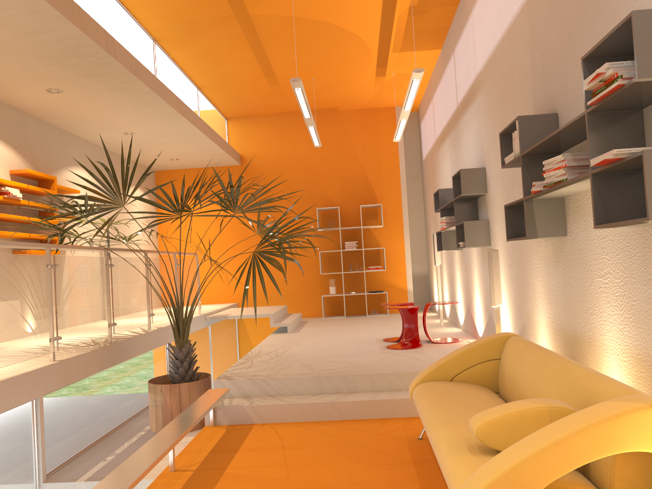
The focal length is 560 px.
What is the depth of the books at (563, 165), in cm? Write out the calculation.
Opposite edges: (543, 168), (589, 161)
Real span ≈ 24.5 cm
Span in the image = √((589 - 543)² + (168 - 161)²) = 47 px
Distance from the camera = focal length × real span / span in the image = 560 × 24.5 / 47 = 291.9 cm
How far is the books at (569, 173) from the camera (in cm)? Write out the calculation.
Opposite edges: (543, 176), (588, 169)
Real span ≈ 24.5 cm
Span in the image = √((588 - 543)² + (176 - 169)²) = 46 px
Distance from the camera = focal length × real span / span in the image = 560 × 24.5 / 46 = 298.3 cm
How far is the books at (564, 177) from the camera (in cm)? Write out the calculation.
Opposite edges: (544, 176), (587, 171)
Real span ≈ 23.0 cm
Span in the image = √((587 - 544)² + (176 - 171)²) = 43 px
Distance from the camera = focal length × real span / span in the image = 560 × 23.0 / 43 = 299.5 cm
